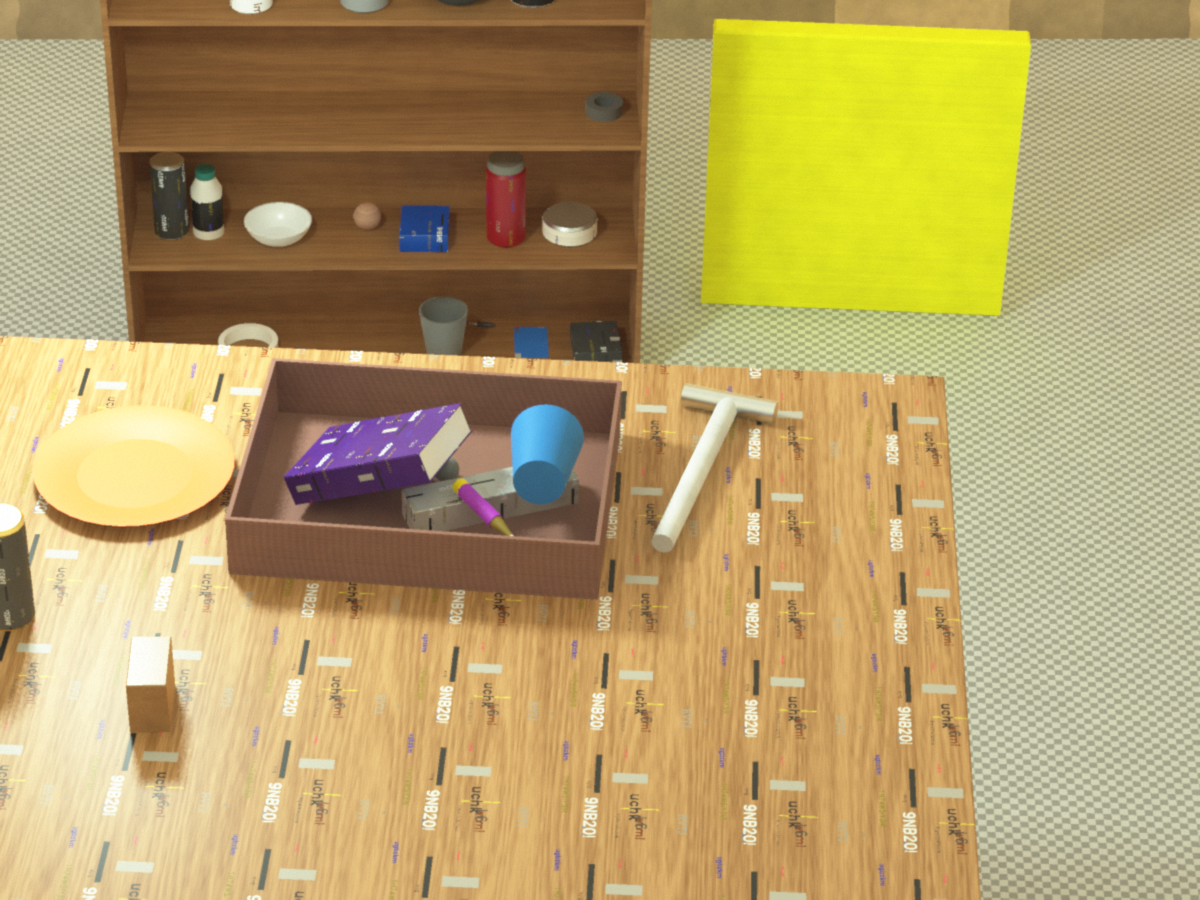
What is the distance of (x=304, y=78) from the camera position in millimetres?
4862

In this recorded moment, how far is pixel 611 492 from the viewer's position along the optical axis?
352.6cm

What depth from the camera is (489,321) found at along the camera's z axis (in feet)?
16.854

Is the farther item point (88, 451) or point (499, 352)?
point (499, 352)

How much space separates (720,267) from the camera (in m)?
5.159

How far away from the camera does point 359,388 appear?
142.57 inches

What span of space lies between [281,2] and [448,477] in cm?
135.3

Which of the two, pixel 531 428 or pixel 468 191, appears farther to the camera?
pixel 468 191

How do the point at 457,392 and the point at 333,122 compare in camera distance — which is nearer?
the point at 457,392

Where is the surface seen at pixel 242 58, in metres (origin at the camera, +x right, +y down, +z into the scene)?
(-0.546, -0.598, 4.837)

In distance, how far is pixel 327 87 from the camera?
4873 mm

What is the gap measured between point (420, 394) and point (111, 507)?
37.7 cm

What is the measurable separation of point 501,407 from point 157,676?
0.614 meters

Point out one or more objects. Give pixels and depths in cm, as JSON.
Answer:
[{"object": "plate", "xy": [133, 465], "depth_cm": 356.2}, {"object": "cup", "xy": [544, 452], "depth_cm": 341.3}]

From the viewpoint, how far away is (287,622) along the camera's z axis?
335.4cm

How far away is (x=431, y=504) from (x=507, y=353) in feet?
5.316

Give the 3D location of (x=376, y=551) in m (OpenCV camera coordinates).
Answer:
(-0.238, 0.108, 3.381)

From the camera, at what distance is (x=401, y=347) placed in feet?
16.646
